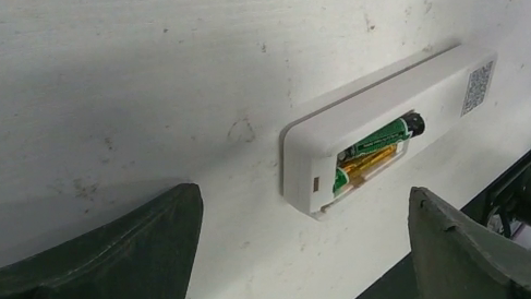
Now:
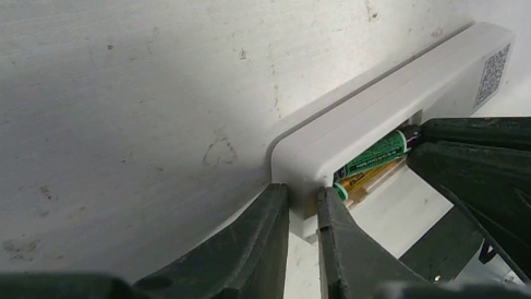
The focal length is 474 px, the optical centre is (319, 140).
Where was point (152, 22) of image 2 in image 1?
[197, 14]
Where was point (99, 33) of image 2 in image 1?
[159, 18]
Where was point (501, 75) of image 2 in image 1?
[485, 90]
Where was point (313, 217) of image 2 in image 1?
[319, 194]
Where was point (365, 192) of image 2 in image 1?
[364, 179]
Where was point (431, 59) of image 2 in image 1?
[422, 70]
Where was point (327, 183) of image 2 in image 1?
[332, 163]
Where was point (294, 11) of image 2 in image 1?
[306, 17]
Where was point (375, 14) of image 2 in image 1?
[373, 26]
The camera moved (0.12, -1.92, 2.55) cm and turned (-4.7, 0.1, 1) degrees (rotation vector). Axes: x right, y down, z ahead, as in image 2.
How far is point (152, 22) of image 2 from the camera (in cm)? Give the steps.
Match in image 1: (197, 14)
Lens distortion: small
With the camera's turn undone = (197, 14) rotated by (4.7, -0.1, -1) degrees = (190, -26)
Disparity in y = -26 - 22 = -48 px
Pixels from centre = -26 - 140 = -166 px
Depth = (focal length × move down - pixels from centre × move ahead) / disparity = (474 × (-1.92) - (-166) × 2.55) / (-48) = (-910.08 - (-423.3)) / (-48) = -486.78 / (-48) = 10.1 cm
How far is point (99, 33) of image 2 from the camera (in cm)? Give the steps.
Match in image 1: (159, 18)
Lens distortion: small
With the camera's turn undone = (159, 18) rotated by (4.7, -0.1, -1) degrees = (152, -22)
Disparity in y = -22 - 33 = -55 px
Pixels from centre = -22 - 140 = -162 px
Depth = (focal length × move down - pixels from centre × move ahead) / disparity = (474 × (-1.92) - (-162) × 2.55) / (-55) = (-910.08 - (-413.1)) / (-55) = -496.98 / (-55) = 9.0 cm
